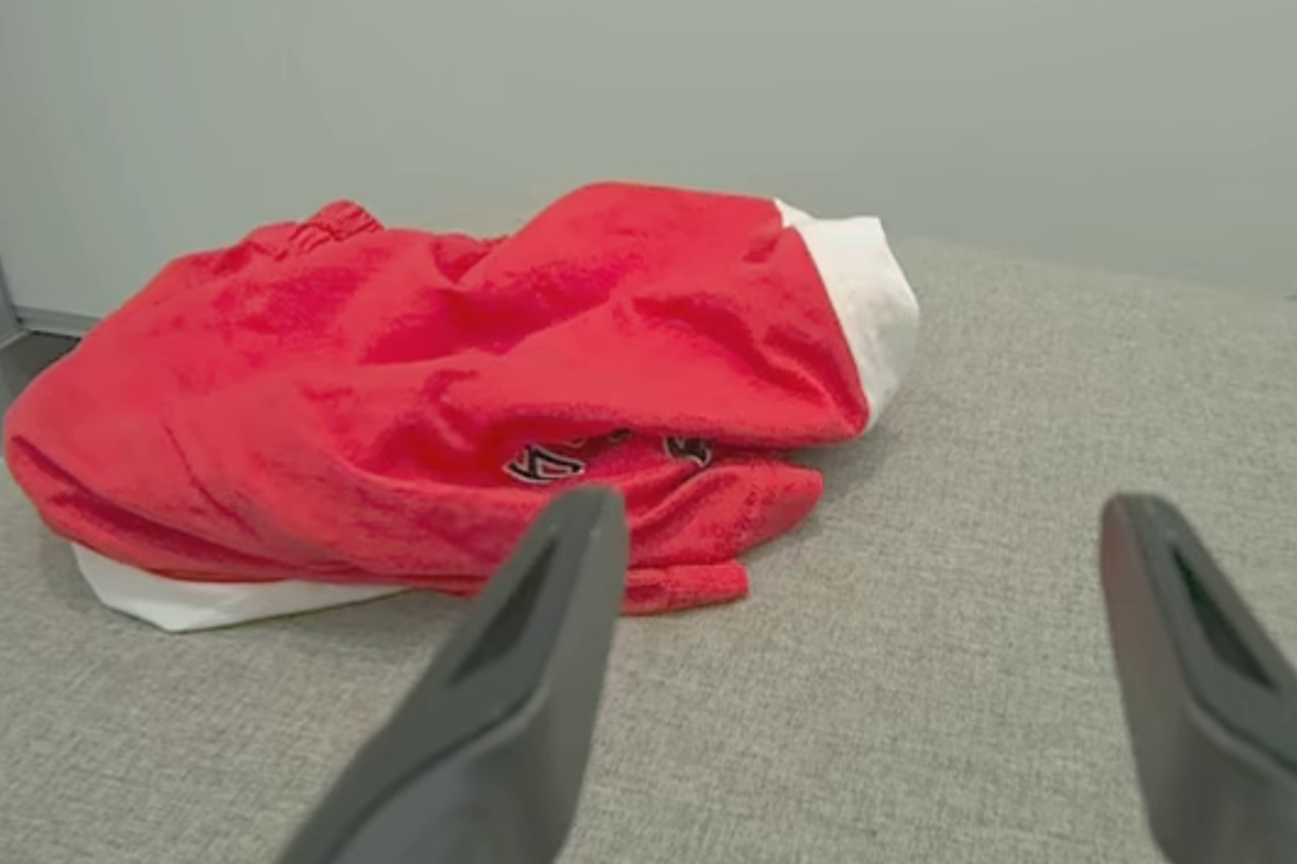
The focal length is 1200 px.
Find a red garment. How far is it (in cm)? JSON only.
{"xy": [319, 422], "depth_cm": 24.4}
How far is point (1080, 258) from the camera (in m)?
0.780
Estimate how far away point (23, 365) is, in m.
0.929
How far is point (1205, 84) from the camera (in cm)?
71.2
